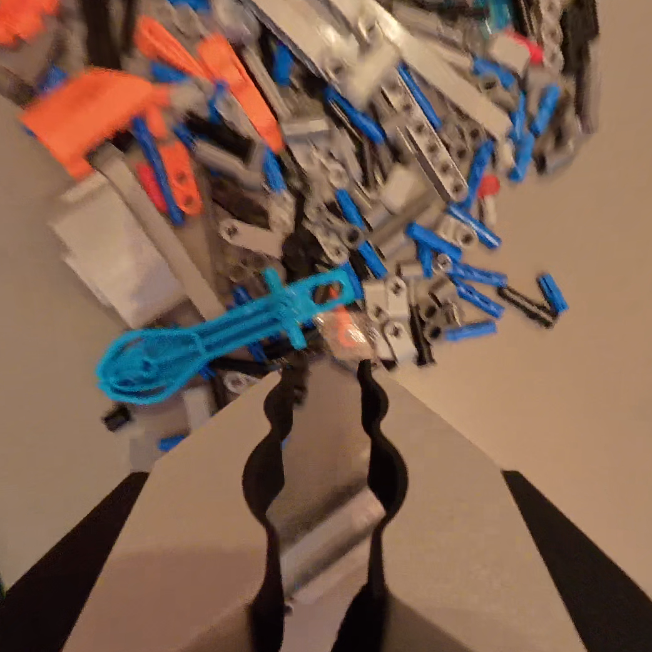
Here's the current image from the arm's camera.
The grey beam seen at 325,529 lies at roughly 0.186 m from the camera.
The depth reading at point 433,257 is 0.197 m.
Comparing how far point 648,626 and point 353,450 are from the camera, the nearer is point 648,626.
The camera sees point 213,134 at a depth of 0.186 m.
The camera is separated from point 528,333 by 0.202 m.
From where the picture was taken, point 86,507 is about 0.188 m away.
